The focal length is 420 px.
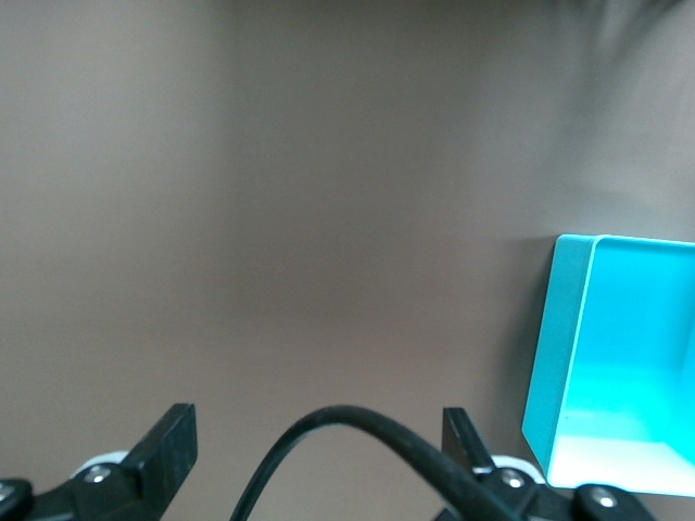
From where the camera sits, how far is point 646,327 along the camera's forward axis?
0.54 meters

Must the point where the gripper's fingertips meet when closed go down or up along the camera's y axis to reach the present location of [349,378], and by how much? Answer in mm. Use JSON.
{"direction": "down", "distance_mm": 88}

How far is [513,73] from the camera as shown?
0.47 meters

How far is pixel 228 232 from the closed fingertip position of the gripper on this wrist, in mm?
373

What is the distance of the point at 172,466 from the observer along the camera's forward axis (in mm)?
129

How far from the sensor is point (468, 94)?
0.48m

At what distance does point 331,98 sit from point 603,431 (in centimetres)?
55.4

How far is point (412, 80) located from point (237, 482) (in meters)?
0.55

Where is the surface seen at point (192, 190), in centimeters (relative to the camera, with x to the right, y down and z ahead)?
(-18.4, -8.4, 49.0)

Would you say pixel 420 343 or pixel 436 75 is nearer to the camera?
pixel 436 75

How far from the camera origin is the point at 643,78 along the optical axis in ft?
1.57

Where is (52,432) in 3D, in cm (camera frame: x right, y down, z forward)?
(-38.5, 22.1, 53.8)

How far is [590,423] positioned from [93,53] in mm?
759

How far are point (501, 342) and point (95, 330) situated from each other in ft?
1.67

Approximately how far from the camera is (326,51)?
1.528 ft

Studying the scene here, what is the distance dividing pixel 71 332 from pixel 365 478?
0.42m

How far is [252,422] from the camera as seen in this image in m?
0.54

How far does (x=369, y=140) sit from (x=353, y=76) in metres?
0.07

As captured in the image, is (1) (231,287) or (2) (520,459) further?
(2) (520,459)

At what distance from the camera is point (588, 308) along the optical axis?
1.733 feet

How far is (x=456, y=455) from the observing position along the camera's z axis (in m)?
0.13

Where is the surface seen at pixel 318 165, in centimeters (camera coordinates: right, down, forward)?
(-3.7, -11.2, 48.7)

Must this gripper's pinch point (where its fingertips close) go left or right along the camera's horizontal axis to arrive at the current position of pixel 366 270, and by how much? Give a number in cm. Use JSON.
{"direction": "right", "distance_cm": 3.0}

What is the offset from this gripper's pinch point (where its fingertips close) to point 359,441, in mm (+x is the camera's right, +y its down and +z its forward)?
(23, 175, 385)

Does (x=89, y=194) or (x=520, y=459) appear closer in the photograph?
(x=89, y=194)
